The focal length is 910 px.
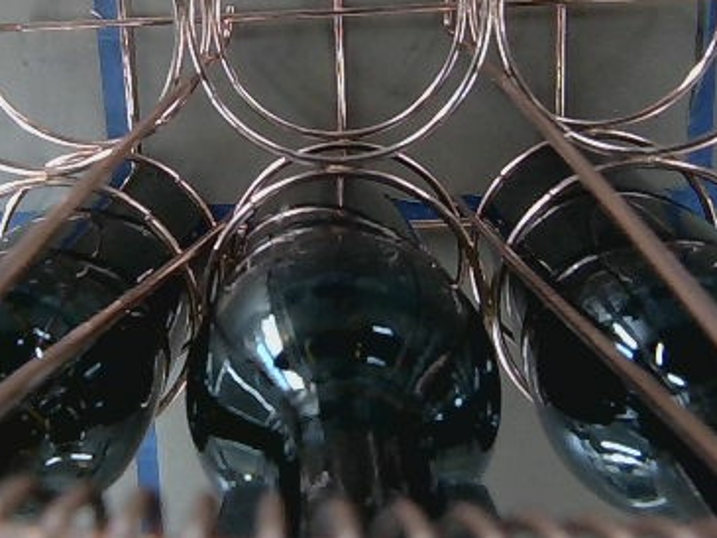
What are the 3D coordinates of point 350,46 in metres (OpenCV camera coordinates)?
(-0.003, -0.091, 0.365)

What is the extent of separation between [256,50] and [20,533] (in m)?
0.298

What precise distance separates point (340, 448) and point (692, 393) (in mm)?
95

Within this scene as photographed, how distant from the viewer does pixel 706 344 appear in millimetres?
214

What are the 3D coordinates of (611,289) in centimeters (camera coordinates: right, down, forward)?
(6.3, 0.5, 23.4)

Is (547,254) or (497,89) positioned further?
(497,89)

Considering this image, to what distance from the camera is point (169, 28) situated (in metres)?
0.362

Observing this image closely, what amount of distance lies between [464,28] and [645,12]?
7.2 centimetres

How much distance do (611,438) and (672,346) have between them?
1.11 inches

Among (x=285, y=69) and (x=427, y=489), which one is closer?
(x=427, y=489)

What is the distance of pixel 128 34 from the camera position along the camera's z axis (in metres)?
0.361

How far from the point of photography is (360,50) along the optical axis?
14.39 inches

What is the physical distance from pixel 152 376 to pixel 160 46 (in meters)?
0.173

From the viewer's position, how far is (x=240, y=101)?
371mm

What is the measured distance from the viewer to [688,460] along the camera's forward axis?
0.212m

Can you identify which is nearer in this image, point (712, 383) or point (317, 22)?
point (712, 383)

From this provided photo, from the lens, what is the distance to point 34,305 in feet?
0.726

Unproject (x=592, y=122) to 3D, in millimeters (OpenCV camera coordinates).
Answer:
(94, -59, 369)

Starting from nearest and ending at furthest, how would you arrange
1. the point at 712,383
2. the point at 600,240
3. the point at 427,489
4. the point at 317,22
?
the point at 427,489, the point at 712,383, the point at 600,240, the point at 317,22

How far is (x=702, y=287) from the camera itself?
220mm

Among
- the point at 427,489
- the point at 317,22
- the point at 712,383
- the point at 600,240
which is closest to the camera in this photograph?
the point at 427,489

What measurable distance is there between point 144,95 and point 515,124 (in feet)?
0.505

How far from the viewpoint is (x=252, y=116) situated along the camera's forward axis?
0.373m
